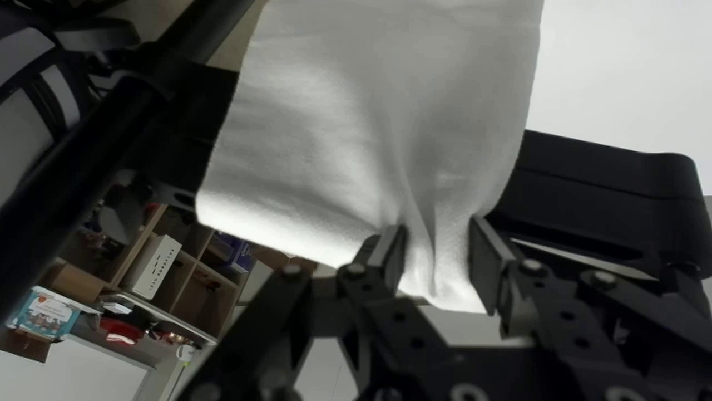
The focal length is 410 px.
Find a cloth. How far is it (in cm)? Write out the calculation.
Pixel: (356, 111)
Edge pixels: (233, 98), (516, 159)
Size in the image = sqrt((516 - 233)^2 + (159 - 98)^2) = 289 px
Actual size: about 12.9 cm
Distance from the camera = focal length * actual size / size in the image = 410 * 12.9 / 289 = 18.3 cm
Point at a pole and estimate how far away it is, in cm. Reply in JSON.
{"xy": [94, 131], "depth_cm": 19.6}
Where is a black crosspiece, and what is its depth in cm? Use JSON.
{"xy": [612, 189], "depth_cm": 17.2}
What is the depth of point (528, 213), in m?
0.165
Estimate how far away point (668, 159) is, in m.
0.179
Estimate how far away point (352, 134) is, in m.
0.174
